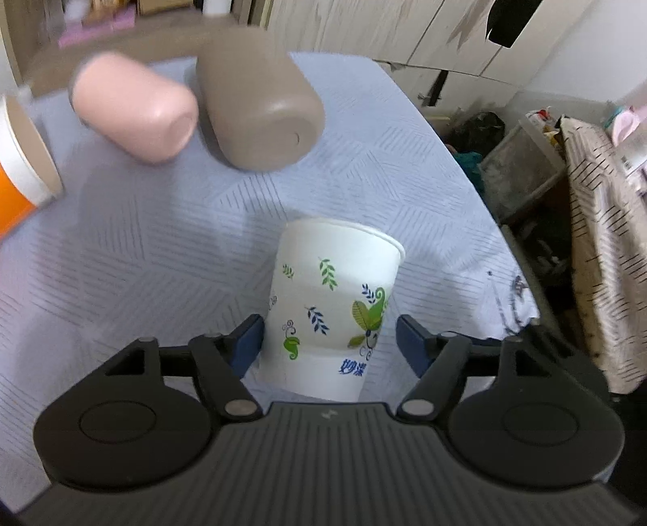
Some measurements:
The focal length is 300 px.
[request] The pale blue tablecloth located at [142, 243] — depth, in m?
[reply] About 0.17 m
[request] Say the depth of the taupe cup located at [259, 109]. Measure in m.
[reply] About 0.16 m
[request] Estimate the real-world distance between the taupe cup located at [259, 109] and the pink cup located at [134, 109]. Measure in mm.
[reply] About 87 mm
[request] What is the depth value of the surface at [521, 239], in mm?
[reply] About 906 mm
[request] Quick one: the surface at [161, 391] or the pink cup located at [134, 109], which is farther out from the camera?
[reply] The pink cup located at [134, 109]
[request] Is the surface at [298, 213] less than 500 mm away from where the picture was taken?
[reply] Yes
